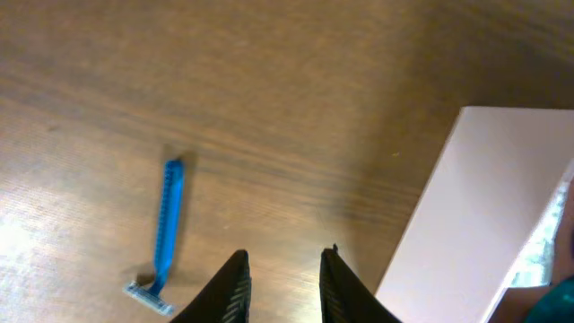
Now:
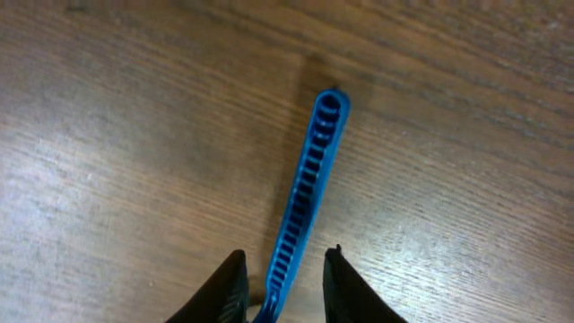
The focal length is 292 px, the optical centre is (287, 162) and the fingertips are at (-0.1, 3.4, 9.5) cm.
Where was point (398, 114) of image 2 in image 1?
[212, 169]
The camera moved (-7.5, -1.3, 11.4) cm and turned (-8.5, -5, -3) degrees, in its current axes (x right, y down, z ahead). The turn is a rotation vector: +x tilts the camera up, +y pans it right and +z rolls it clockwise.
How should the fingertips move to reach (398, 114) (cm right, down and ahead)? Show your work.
In image 1: (212, 169)
Lens distortion: small
Without the rotation = (212, 169) rotated by (8.5, 5, 3) degrees = (239, 123)
Disparity in x = 239 - 398 = -159 px
Pixels from centre = 239 - 287 = -48 px
Depth = (focal length * move right - pixels from centre * move ahead) / disparity = (292 * (-7.5) - (-48) * 11.4) / (-159) = (-2190 - (-547.2)) / (-159) = -1642.8 / (-159) = 10.3 cm
Right of the camera = (x - centre x) * depth / focal length = (398 - 287) * 10.3 / 292 = 3.9 cm
Down from the camera = (y - centre y) * depth / focal length = (114 - 162) * 10.3 / 292 = -1.7 cm
Offset = (right, down, depth) - fingertips = (3.9, -1.7, 10.3) - (-0.1, 3.4, 9.5) = (4.0, -5.1, 0.8) cm
Between the fingers? no
